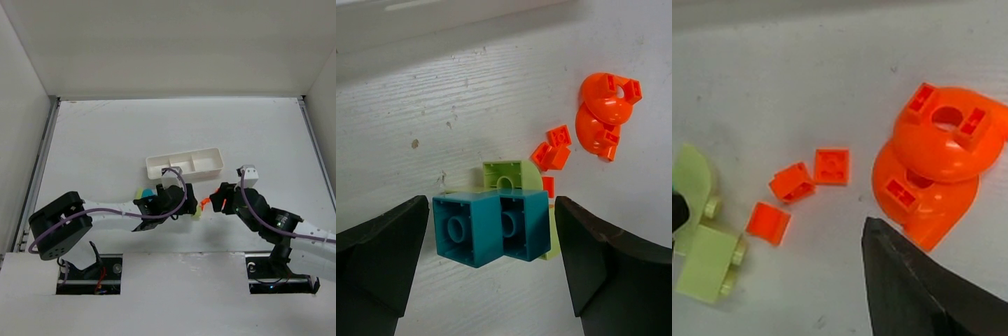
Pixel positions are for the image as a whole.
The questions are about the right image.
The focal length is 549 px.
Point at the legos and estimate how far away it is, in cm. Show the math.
Pixel: (789, 183)
Edges: (773, 194), (809, 176)
Apparent size = √((809 − 773)² + (194 − 176)²) = 40 px
Actual size ≈ 1.9 cm
Distance from the camera = focal length × actual size ÷ apparent size = 549 × 1.9 ÷ 40 = 26.1 cm
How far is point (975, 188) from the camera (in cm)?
23.6
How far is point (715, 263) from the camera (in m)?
0.242
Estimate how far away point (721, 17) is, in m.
0.298
